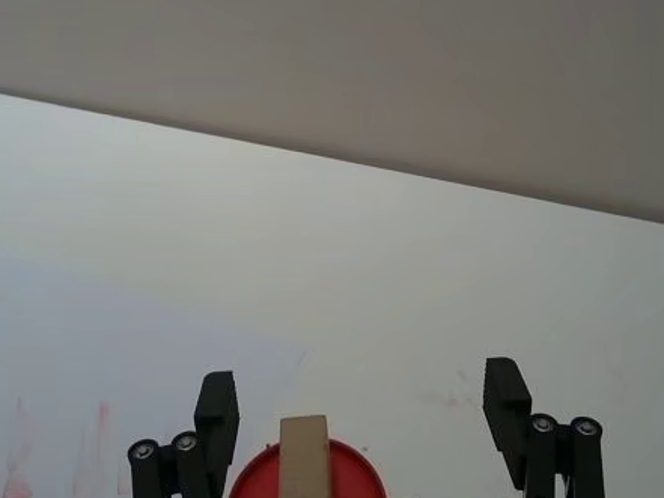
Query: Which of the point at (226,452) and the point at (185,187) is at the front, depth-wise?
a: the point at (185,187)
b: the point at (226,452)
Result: b
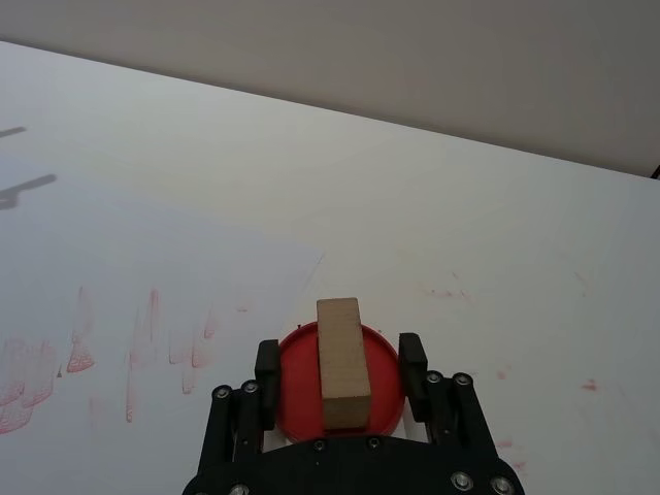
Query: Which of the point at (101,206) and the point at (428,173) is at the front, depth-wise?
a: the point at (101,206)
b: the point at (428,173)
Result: a
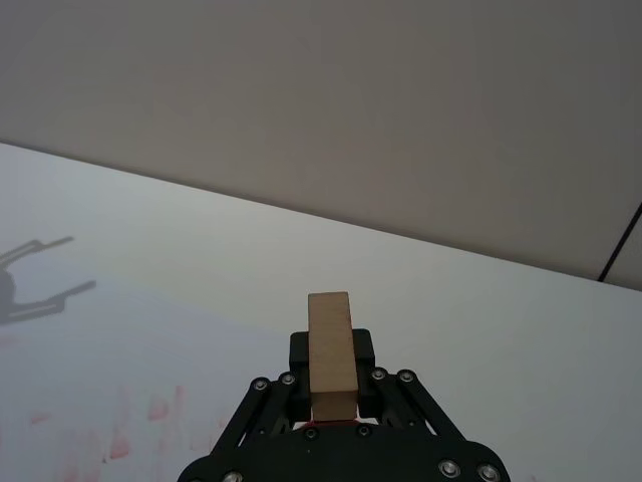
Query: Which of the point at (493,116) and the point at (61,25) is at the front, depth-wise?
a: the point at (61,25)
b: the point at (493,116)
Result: b
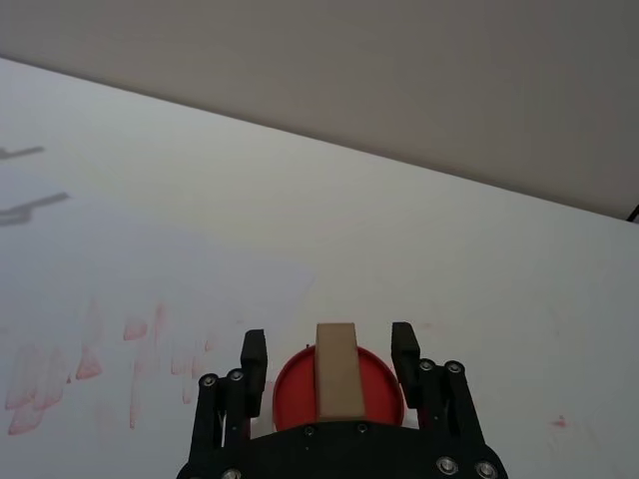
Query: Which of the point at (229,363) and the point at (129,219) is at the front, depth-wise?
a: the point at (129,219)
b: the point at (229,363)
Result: b
